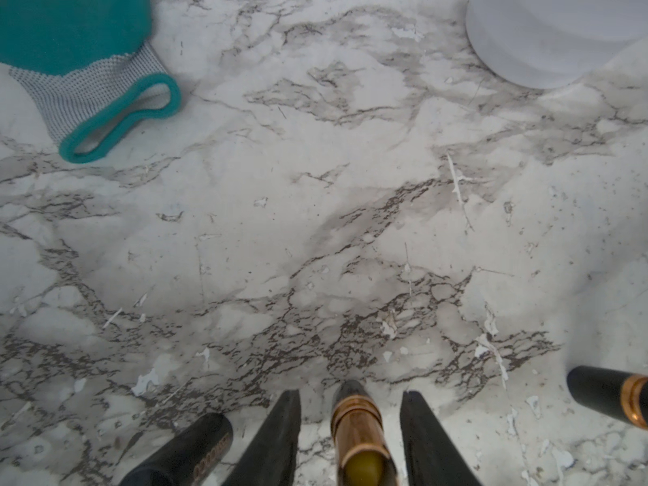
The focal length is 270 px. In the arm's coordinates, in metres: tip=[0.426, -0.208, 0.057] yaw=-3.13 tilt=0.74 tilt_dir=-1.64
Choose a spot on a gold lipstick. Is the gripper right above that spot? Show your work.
Gold lipstick: pixel (357, 434)
Spot straight below the gripper: (348, 400)
Error right in the picture ≈ 0.001 m
Error up in the picture ≈ -0.005 m
Picture right, in the arm's axes = (cos(yaw), sin(yaw)) = (cos(-3.13), sin(-3.13)) = (-1.000, -0.012)
Picture up, in the arm's axes = (-sin(yaw), cos(yaw)) = (0.012, -1.000)
Move = error right × picture right + error up × picture up = 0.001 × (-1.000, -0.012) + (-0.005) × (0.012, -1.000) = (-0.001, 0.005) m
New position = tip + move = (0.426, -0.208) + (-0.001, 0.005) = (0.425, -0.203) m
Distance to move = √((-0.001)² + 0.005²) = 0.005 m
Lined up (within 0.02 m)? 0.005 < 0.02, so yes
